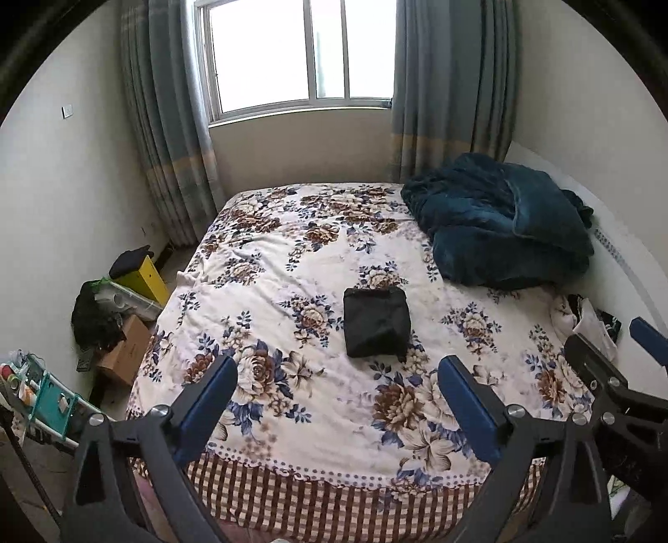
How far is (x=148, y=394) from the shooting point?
0.63 metres

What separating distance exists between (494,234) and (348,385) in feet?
2.42

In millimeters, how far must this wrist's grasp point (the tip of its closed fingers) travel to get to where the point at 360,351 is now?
614

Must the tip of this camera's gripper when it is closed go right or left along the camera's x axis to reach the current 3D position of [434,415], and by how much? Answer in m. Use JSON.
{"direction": "right", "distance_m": 0.263}

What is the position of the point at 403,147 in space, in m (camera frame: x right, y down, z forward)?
(0.434, -0.895, 1.468)

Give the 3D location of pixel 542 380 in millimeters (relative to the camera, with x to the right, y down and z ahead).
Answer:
(693, 328, 611)

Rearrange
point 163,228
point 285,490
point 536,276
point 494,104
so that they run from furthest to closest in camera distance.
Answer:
point 163,228
point 494,104
point 536,276
point 285,490

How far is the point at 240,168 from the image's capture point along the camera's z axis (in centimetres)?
164.6

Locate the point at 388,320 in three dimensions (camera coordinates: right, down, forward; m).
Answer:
(0.153, 0.109, 0.755)

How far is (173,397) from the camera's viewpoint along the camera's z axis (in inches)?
24.25

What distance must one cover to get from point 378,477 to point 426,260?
83.4 cm

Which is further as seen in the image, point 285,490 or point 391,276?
point 391,276

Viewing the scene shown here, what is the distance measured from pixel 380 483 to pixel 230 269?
954 mm

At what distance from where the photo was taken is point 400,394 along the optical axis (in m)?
0.65

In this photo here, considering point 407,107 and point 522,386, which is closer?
point 522,386

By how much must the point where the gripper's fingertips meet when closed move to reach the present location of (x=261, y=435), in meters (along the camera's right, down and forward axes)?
(-0.197, 0.358, 0.427)

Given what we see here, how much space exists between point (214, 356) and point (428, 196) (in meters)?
1.11

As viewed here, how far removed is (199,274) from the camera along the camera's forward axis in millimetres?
1024

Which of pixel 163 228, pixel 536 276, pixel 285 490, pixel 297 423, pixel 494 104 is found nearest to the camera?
pixel 285 490

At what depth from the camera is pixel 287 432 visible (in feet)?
1.86

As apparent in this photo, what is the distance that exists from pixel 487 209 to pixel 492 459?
1.03 metres

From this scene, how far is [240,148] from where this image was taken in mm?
1539

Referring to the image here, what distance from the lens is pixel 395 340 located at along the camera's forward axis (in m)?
0.72

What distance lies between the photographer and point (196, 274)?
1.03 m

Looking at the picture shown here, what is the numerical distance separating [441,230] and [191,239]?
75.62 inches

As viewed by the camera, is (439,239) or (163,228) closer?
(439,239)

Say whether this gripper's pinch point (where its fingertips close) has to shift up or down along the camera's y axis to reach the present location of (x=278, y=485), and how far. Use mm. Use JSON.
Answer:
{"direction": "down", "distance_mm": 449}
